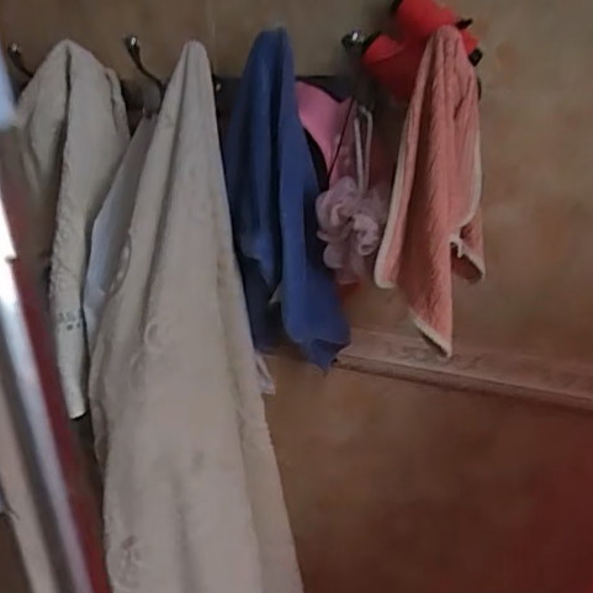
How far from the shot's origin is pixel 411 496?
97.1cm

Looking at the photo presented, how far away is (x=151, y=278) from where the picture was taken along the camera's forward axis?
79.3cm

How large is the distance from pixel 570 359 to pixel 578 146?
236mm

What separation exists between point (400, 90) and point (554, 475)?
1.673ft

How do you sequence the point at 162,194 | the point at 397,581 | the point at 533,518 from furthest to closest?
the point at 397,581 > the point at 533,518 > the point at 162,194

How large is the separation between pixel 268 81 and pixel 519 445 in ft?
1.758

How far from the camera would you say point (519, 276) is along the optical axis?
0.813m

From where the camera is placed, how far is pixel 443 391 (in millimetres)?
866

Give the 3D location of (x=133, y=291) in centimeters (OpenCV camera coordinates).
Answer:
(-18.7, -0.6, 79.4)

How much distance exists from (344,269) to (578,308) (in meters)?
0.274

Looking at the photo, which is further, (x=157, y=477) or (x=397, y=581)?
(x=397, y=581)

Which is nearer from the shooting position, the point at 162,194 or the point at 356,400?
the point at 162,194

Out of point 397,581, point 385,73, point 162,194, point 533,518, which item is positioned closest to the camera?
point 385,73

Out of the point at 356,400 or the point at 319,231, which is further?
the point at 356,400

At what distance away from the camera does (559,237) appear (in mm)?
791

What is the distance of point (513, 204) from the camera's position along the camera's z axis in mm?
781

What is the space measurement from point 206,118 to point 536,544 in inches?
27.46

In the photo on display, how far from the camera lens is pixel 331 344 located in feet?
2.920

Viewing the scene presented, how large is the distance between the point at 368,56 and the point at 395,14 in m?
0.069

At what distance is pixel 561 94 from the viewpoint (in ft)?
2.343

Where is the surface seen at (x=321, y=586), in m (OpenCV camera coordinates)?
(0.039, 0.455, 1.080)

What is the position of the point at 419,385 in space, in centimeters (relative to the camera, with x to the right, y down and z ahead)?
(15.5, 11.2, 87.5)

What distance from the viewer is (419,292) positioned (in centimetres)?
70.3
